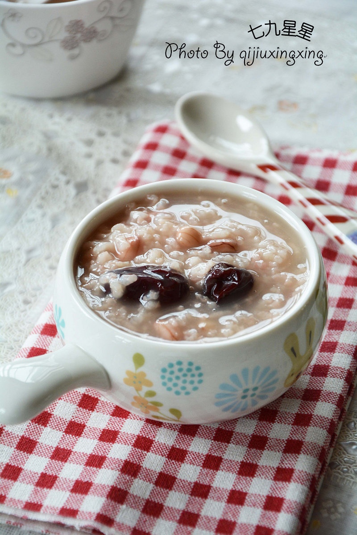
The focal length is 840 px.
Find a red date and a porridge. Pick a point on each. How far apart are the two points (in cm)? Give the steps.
Red date: pixel (153, 282), depth ≈ 32.9 cm
Porridge: pixel (191, 267), depth ≈ 34.6 cm
Offset across the image ≈ 1.6 cm
Depth offset = 34.6 − 32.9 = 1.7 cm
Straight-line distance = √(offset across the image² + depth offset²) = √(1.6² + 1.7²) = 2.3 cm
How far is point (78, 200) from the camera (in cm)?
49.1
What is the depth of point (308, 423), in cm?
35.0
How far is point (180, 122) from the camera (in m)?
0.504
